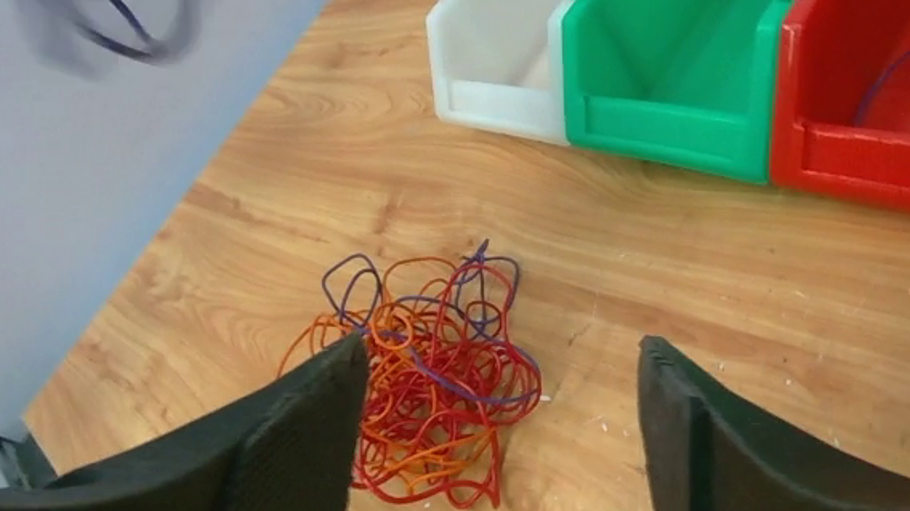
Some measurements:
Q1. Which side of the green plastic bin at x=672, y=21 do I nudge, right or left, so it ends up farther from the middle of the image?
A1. left

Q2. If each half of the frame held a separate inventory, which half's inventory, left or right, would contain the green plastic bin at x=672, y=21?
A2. right

